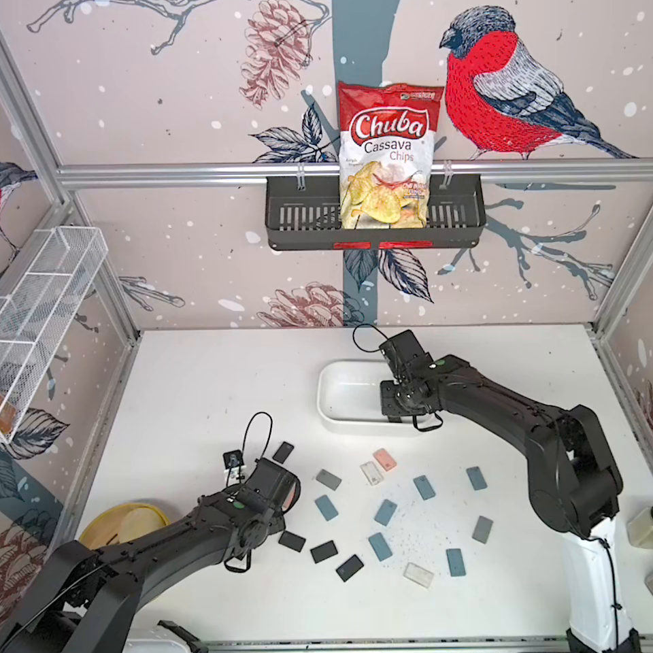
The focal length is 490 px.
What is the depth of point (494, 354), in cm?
118.3
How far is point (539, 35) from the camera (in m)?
0.813
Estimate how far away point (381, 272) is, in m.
1.181
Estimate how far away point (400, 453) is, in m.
0.997
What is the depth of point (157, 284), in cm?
118.6
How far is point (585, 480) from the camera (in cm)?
57.3
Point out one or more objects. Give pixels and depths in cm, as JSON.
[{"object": "black eraser bottom", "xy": [347, 569], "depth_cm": 85.6}, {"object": "grey eraser", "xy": [328, 479], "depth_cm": 96.9}, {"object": "black eraser", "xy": [320, 554], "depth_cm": 87.3}]
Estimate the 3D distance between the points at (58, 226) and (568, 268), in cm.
110.3
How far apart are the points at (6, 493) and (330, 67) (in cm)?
90.7
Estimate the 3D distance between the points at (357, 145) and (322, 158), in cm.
11.3
